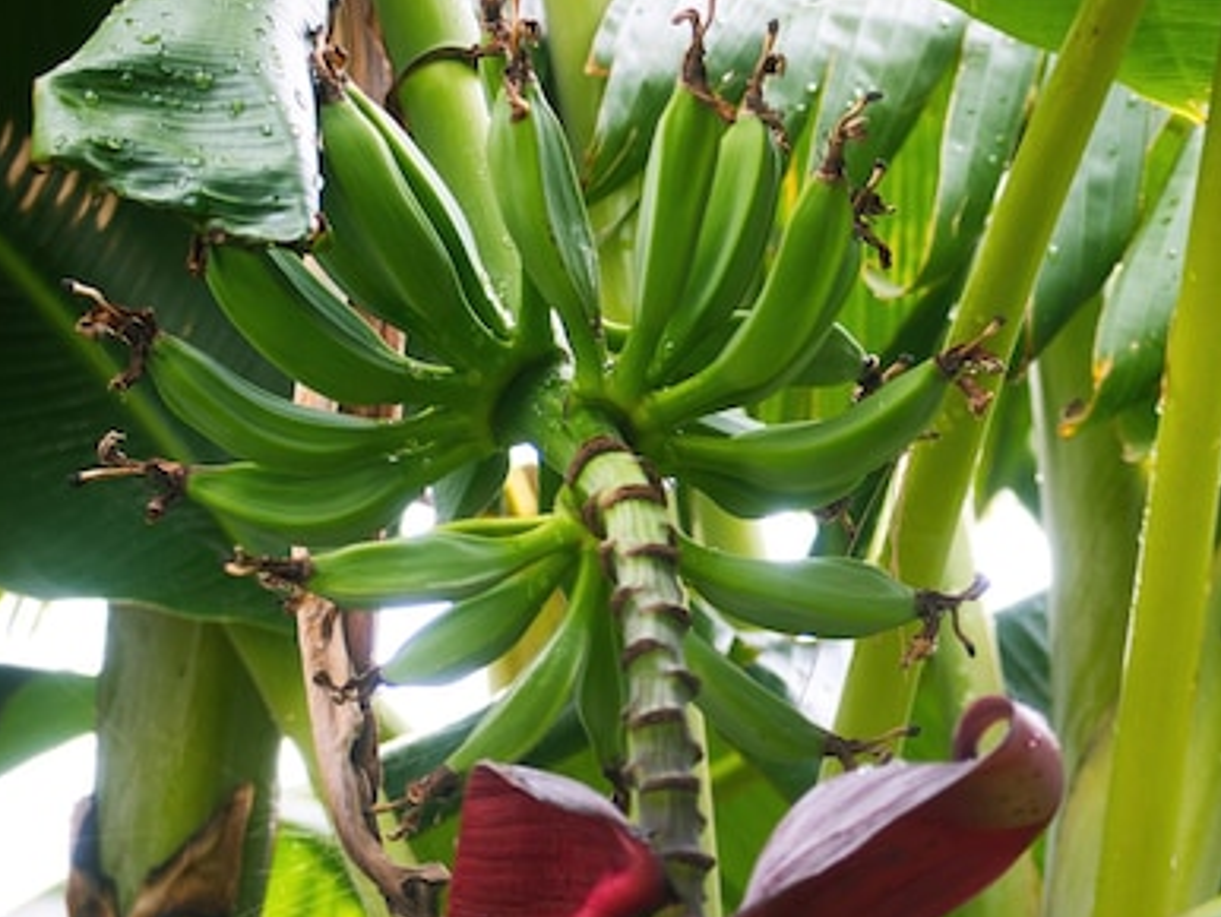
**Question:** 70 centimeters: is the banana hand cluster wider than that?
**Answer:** No

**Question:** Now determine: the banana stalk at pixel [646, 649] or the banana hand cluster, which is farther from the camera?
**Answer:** The banana hand cluster

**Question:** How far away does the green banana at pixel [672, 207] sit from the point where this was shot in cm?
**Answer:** ~118.5 centimeters

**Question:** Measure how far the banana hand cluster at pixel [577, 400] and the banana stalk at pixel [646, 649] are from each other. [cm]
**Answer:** ~18.2 centimeters

